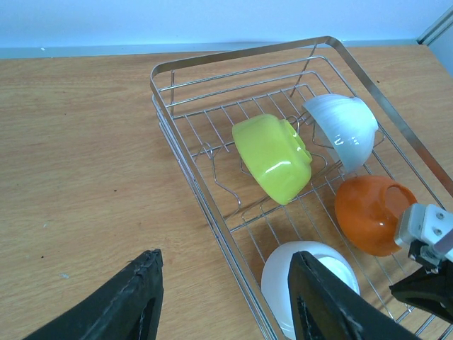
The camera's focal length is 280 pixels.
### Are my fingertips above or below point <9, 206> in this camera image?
Below

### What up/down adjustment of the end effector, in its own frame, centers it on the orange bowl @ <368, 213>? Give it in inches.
5.2 in down

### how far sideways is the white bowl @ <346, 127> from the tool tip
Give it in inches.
5.7 in to the right

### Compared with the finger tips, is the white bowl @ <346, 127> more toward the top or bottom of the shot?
Top

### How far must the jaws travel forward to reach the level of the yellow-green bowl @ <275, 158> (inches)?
7.5 in

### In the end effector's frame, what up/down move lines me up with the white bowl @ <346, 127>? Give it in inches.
1.2 in down

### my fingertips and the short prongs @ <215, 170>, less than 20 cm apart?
No

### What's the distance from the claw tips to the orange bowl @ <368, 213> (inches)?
12.4 in

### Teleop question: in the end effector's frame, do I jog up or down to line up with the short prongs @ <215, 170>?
Down

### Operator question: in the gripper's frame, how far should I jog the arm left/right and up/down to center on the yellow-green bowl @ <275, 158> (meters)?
0.049 m to the right, 0.043 m down

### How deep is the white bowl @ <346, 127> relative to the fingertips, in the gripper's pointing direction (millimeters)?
254 mm

